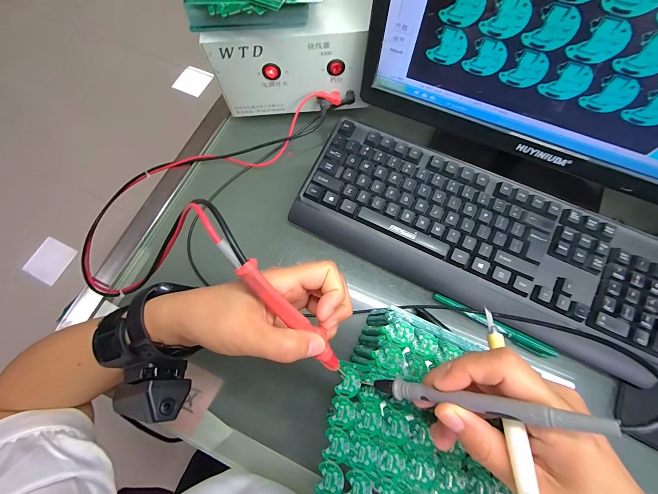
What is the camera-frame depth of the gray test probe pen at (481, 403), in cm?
16.8
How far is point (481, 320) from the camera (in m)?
0.312
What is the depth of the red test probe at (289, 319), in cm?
19.7
